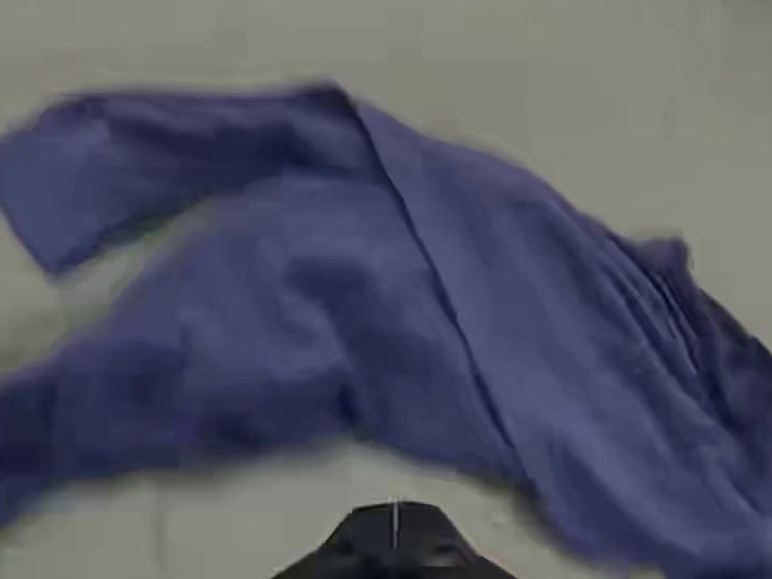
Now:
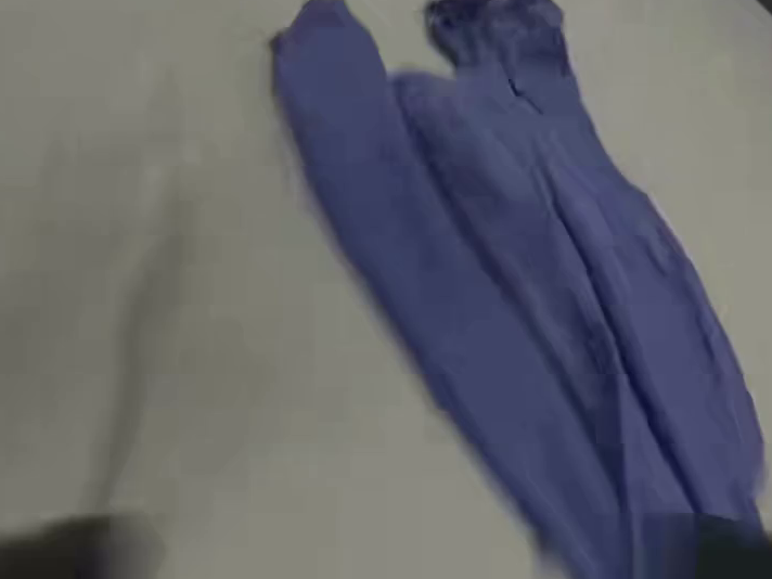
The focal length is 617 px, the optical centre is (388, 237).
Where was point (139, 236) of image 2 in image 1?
[211, 12]
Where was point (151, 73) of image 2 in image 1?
out of view
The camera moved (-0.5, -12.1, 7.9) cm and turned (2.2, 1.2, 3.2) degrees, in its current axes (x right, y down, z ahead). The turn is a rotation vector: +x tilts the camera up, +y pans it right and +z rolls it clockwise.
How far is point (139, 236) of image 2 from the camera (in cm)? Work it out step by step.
Same point in image 1: (211, 12)
Lens distortion: too large to triangulate
Depth ≈ 28.5 cm
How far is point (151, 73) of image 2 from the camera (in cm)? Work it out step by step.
Same point in image 1: out of view, so can't triangulate
Depth ≈ 35.7 cm
